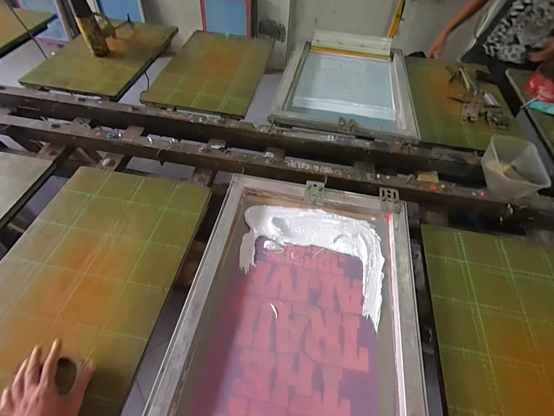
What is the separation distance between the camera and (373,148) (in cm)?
84.8

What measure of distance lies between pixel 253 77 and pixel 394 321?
1000 millimetres

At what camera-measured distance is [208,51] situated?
1.226 meters

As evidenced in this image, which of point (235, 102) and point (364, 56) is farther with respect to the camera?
point (364, 56)

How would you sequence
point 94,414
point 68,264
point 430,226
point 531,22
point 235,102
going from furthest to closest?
1. point 531,22
2. point 235,102
3. point 430,226
4. point 68,264
5. point 94,414

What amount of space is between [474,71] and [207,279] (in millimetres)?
1390

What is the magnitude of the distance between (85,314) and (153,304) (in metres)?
0.135

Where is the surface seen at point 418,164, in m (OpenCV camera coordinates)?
(0.435, -0.136, 0.847)

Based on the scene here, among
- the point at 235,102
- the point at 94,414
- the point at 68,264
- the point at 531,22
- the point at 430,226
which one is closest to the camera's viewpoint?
the point at 94,414

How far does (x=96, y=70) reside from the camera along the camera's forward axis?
1.132 metres

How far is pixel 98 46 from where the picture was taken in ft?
3.752

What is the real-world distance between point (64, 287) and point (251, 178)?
0.501m

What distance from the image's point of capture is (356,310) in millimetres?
605

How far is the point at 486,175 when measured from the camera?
30.32 inches

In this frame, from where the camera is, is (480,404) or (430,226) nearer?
(480,404)

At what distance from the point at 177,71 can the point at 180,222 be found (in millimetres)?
728

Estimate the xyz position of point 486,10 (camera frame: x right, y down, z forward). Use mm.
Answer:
(1042, -981, 1345)

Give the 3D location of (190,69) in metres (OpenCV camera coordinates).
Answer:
(-0.361, -0.580, 1.137)

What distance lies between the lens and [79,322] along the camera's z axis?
567mm

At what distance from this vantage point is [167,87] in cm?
104.4

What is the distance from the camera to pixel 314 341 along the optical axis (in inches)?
22.28

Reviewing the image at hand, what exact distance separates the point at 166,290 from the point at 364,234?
0.493 meters

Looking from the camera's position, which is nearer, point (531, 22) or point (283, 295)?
point (283, 295)
